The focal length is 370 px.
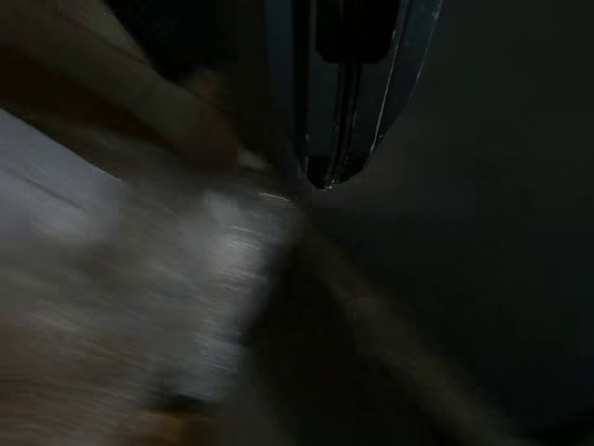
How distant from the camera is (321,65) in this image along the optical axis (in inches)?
2.70

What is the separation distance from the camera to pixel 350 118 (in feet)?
0.26

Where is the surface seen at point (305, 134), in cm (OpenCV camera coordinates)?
(0.2, -2.1, 8.2)

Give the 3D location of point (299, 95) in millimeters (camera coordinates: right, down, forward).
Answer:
(0, -27, 73)

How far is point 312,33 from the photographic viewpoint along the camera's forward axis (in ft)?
0.21

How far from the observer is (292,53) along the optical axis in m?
0.07

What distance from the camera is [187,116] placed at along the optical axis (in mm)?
869

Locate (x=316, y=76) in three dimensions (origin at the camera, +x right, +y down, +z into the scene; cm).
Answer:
(0.4, -3.0, 7.0)

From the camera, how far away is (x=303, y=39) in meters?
0.07

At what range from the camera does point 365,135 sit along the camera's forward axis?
83mm

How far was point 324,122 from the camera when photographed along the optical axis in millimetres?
79

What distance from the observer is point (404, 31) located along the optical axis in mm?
65
